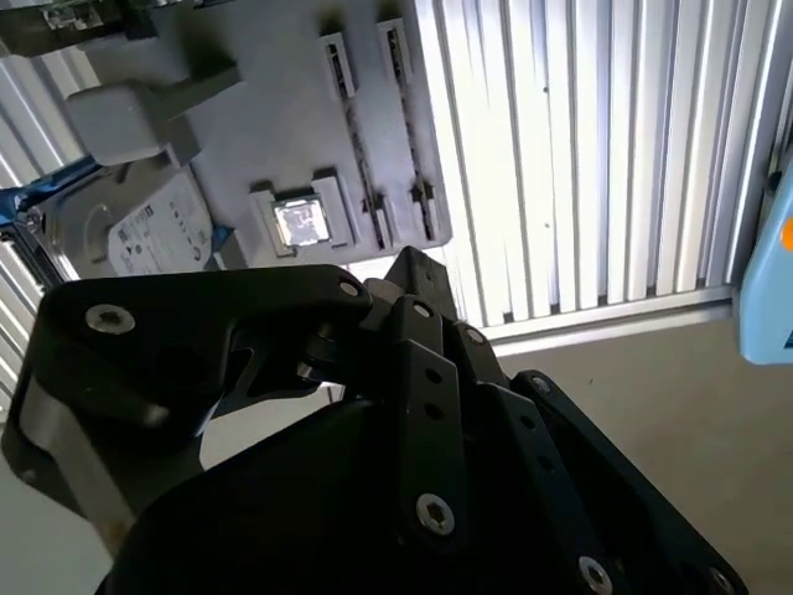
Side to side, the width of the small silver chip located at (301,217) is about 3.5 cm.
Looking through the camera, the grey holder is about 19.4 cm away.
